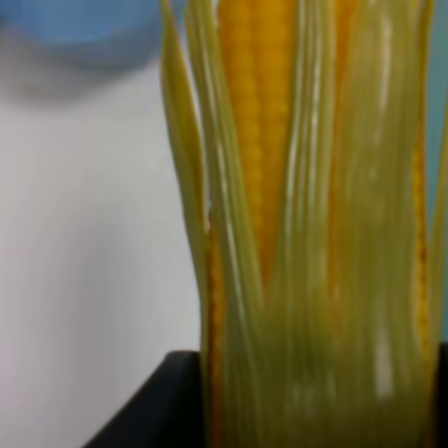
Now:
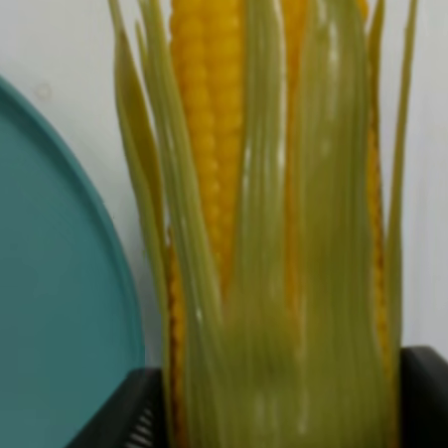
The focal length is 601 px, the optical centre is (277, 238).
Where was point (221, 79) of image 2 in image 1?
moved
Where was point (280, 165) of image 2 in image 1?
moved
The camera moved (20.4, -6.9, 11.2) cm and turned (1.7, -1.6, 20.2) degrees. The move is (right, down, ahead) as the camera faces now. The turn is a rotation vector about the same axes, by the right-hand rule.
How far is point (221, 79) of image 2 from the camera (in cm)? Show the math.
In image 1: it moved, so can't triangulate
Depth ≈ 9.8 cm
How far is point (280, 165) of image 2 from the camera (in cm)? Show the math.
In image 1: it moved, so can't triangulate
Depth ≈ 9.6 cm
